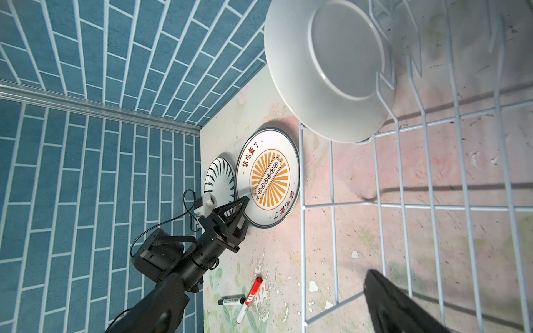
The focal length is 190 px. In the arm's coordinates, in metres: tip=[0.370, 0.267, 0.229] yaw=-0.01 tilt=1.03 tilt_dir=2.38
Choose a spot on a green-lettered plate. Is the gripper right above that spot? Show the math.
Green-lettered plate: pixel (332, 66)
Spot straight below the gripper: (404, 236)
Error right in the picture ~ -0.013 m
Error up in the picture ~ 0.167 m
Picture right, in the arm's axes = (cos(yaw), sin(yaw)) = (cos(-0.01), sin(-0.01)) = (1.000, -0.010)
Picture up, in the arm's axes = (-sin(yaw), cos(yaw)) = (0.010, 1.000)
Move = error right * picture right + error up * picture up = -0.013 * (1.000, -0.010) + 0.167 * (0.010, 1.000) = (-0.011, 0.167) m
New position = tip + move = (0.370, 0.267) + (-0.011, 0.167) = (0.359, 0.434) m
Length of the move = sqrt((-0.011)**2 + 0.167**2) = 0.167 m
Lined up (within 0.02 m)? 0.167 >= 0.02, so no
